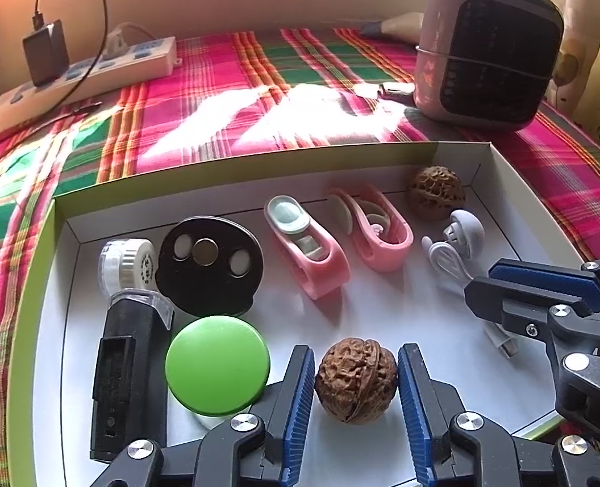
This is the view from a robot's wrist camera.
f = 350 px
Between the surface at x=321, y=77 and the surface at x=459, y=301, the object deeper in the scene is the surface at x=321, y=77.
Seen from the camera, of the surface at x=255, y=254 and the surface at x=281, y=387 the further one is the surface at x=255, y=254.
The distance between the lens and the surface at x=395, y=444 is 11.0 cm.
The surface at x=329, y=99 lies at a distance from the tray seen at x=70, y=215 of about 21.5 cm.
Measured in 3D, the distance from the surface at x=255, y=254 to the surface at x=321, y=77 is 23.9 cm.
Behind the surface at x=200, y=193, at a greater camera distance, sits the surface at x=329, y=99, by 10.9 cm.
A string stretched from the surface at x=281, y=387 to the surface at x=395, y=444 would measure 5.3 cm.
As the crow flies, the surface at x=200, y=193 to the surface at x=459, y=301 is 13.5 cm.
